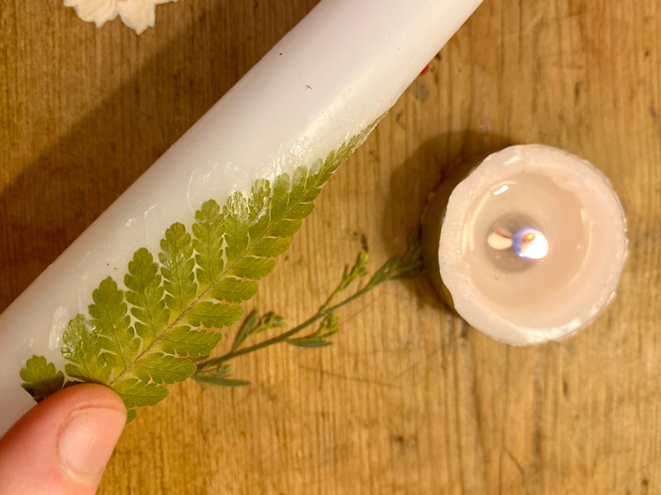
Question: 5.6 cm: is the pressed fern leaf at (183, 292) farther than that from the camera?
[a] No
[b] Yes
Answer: [b]

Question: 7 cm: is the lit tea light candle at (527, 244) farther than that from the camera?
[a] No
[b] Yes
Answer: [b]

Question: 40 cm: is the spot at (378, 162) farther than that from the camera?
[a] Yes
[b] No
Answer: [b]

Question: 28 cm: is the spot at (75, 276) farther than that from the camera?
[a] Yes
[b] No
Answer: [b]

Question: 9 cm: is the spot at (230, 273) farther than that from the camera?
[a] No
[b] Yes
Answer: [b]

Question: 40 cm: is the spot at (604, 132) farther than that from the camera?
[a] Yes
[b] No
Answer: [b]

